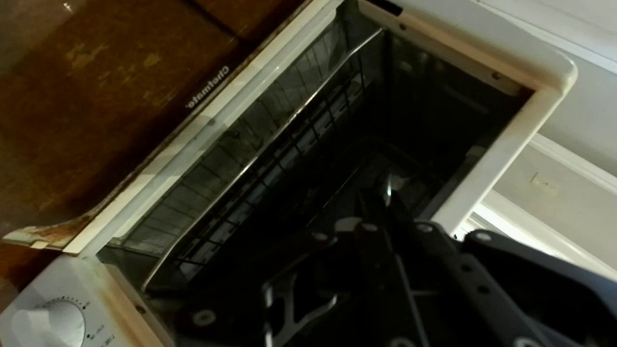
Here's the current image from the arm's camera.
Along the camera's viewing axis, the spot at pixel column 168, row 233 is 303 millimetres out.
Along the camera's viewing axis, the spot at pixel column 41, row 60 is 181 millimetres out.
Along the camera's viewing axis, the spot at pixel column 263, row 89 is 267 millimetres out.
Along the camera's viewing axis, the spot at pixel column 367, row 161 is 470 millimetres out.
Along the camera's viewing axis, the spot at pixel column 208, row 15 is 238 millimetres out.
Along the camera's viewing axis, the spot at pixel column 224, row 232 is 348 millimetres out.
